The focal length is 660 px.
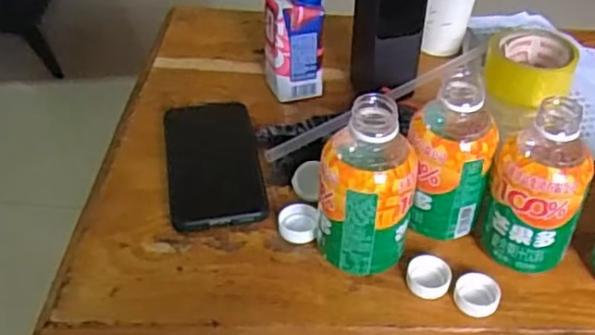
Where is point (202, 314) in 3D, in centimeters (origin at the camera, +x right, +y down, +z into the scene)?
(-6.6, 10.2, 46.9)

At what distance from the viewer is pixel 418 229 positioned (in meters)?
0.510

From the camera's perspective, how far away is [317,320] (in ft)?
1.520

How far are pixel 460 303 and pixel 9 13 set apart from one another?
52.18 inches

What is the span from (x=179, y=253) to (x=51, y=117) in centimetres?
98.1

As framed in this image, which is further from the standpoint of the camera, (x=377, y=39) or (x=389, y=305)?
(x=377, y=39)

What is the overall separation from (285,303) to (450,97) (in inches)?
7.36

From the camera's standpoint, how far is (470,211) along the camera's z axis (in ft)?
1.626

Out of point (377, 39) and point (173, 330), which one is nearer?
point (173, 330)

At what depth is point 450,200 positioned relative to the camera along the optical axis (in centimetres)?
48.3

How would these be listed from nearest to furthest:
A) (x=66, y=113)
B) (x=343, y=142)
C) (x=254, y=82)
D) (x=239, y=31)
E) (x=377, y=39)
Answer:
1. (x=343, y=142)
2. (x=377, y=39)
3. (x=254, y=82)
4. (x=239, y=31)
5. (x=66, y=113)

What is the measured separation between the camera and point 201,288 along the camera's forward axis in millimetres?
485

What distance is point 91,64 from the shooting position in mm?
1726

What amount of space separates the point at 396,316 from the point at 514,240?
103 millimetres

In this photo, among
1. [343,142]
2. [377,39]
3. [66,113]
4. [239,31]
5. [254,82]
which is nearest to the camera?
[343,142]

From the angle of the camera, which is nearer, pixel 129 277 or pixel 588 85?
pixel 129 277

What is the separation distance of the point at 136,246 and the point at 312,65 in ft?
0.811

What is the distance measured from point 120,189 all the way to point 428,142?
0.846 feet

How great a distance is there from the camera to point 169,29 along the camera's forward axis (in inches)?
30.92

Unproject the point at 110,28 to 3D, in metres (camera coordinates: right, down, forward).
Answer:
(-0.474, -0.356, 1.780)

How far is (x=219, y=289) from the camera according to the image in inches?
19.02

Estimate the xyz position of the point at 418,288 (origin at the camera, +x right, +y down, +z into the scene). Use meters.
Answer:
(0.088, 0.088, 0.475)

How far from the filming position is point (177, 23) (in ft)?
2.614
